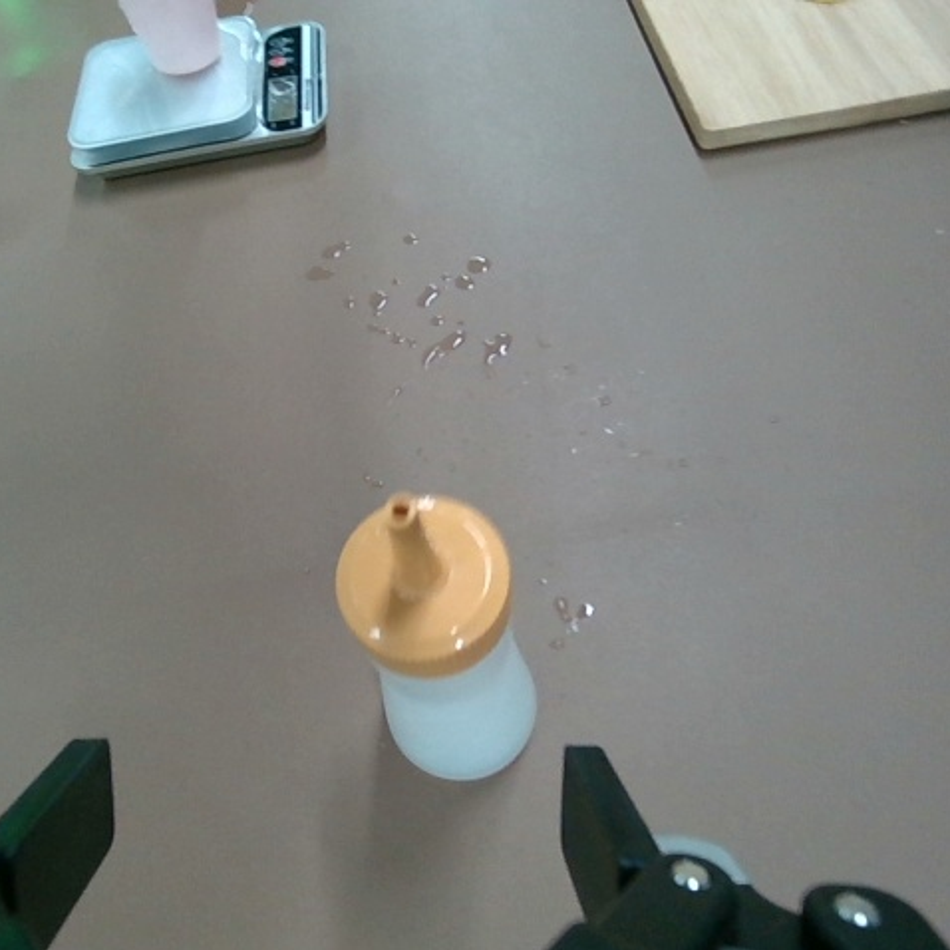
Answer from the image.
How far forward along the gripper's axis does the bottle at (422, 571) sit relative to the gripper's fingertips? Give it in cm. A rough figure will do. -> 6
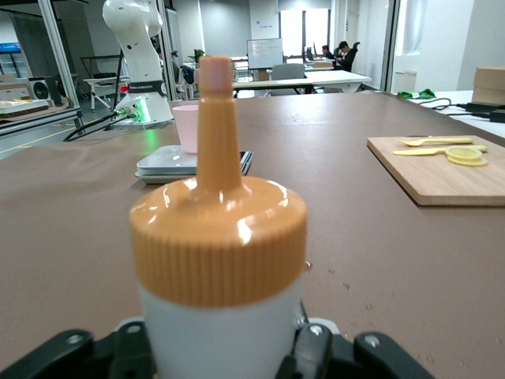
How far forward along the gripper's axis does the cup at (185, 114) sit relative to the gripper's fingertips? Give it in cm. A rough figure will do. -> 40
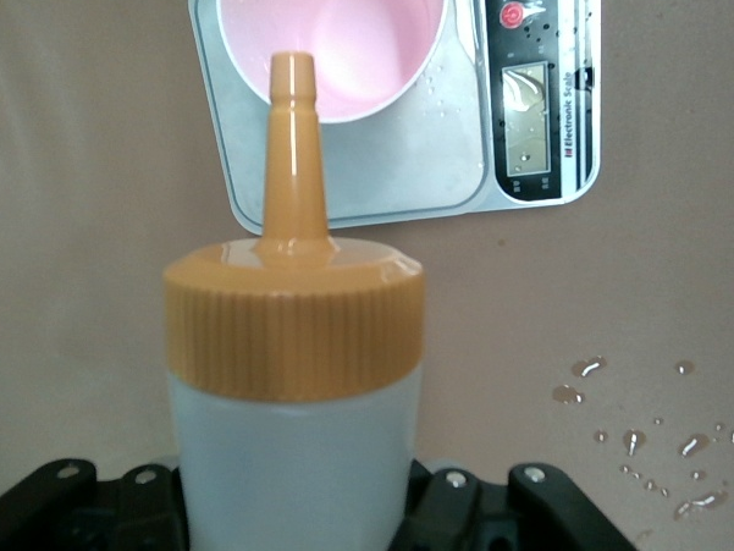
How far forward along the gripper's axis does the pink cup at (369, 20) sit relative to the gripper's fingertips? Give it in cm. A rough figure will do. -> 8
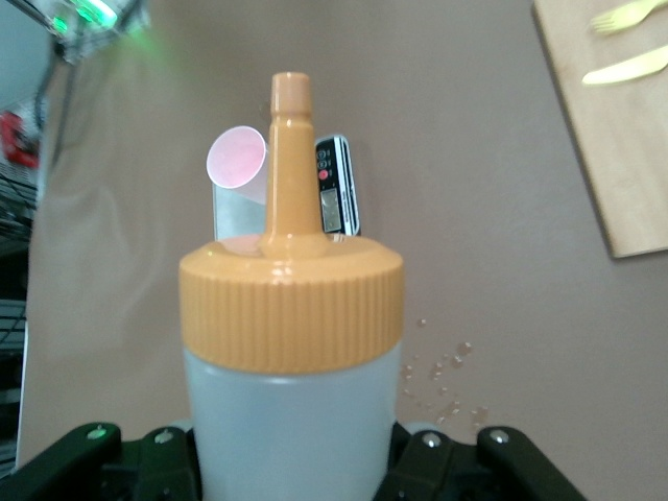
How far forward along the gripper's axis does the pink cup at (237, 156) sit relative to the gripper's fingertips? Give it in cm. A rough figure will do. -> 31
